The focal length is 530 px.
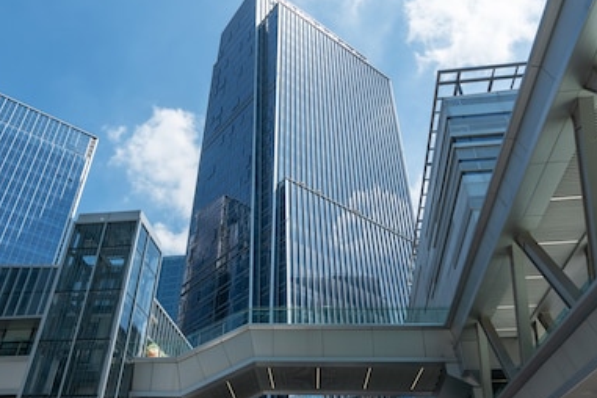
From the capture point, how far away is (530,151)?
40.0 ft

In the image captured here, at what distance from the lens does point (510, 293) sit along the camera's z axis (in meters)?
19.1

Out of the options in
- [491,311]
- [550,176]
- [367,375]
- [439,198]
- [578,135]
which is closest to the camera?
[578,135]

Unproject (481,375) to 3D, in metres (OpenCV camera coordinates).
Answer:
(6.57, 6.36, 19.32)

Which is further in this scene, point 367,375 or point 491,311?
point 367,375

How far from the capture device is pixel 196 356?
21.8m

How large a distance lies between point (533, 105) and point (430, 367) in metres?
14.0

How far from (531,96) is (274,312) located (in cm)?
1418

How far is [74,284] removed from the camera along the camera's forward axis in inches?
861

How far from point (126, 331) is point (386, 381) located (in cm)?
1174

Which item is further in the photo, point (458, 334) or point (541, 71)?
point (458, 334)

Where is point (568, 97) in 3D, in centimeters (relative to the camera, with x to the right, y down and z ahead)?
(522, -196, 1060)

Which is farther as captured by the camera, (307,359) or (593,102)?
(307,359)

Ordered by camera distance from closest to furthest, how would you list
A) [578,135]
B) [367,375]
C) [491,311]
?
1. [578,135]
2. [491,311]
3. [367,375]

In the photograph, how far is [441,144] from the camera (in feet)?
120

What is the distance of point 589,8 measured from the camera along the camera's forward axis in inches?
353

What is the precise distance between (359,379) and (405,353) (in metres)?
2.92

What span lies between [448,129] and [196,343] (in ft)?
64.4

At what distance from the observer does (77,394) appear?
19.4 meters

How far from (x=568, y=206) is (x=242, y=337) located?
13248 millimetres

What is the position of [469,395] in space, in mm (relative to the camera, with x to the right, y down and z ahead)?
(6950, 8044, 21885)

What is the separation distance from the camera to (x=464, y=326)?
2103 cm

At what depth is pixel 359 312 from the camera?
74.4 feet
